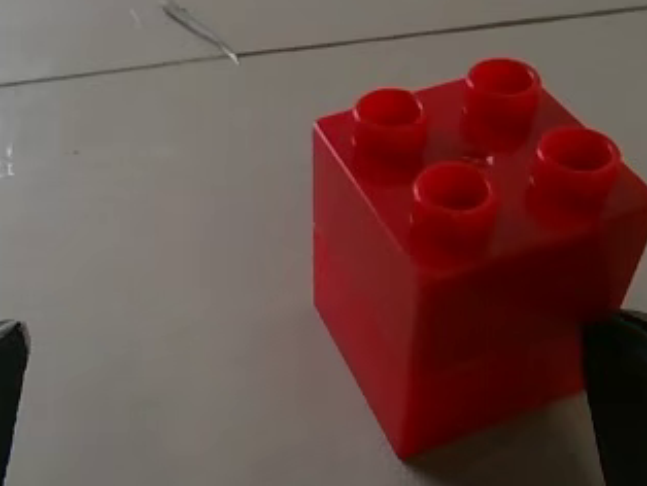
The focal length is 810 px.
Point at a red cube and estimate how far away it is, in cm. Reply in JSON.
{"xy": [485, 223], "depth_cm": 8.4}
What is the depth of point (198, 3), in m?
0.20
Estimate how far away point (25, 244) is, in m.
0.15
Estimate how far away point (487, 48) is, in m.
0.17
